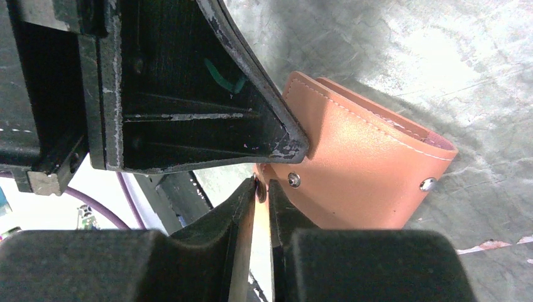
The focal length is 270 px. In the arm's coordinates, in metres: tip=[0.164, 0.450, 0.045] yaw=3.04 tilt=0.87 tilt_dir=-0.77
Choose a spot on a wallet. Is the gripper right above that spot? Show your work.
Wallet: at (359, 184)
Going straight down, the gripper lands at: (294, 167)
Gap right in the image ~ 0.051 m
Gap up in the image ~ 0.014 m (as if seen from straight overhead; perspective puts the point's pixel below the landing spot)
Image right, in the arm's axes = (cos(yaw), sin(yaw)) = (cos(3.04), sin(3.04)) = (-0.995, 0.101)
Image up, in the arm's axes = (-sin(yaw), cos(yaw)) = (-0.101, -0.995)
Move = gap right * image right + gap up * image up = 0.051 * (-0.995, 0.101) + 0.014 * (-0.101, -0.995) = (-0.052, -0.009) m
New position = tip + move = (0.164, 0.450) + (-0.052, -0.009) = (0.112, 0.441) m
Length of the move = sqrt((-0.052)**2 + (-0.009)**2) = 0.053 m
Lined up (within 0.02 m)? 0.053 >= 0.02, so no
